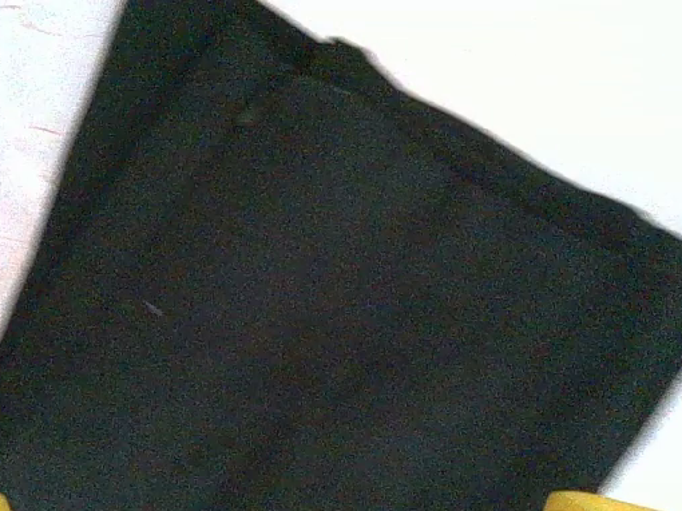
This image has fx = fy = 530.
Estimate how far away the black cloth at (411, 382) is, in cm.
19.3
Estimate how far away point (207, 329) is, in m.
0.17
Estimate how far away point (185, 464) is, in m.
0.18
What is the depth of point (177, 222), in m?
0.17
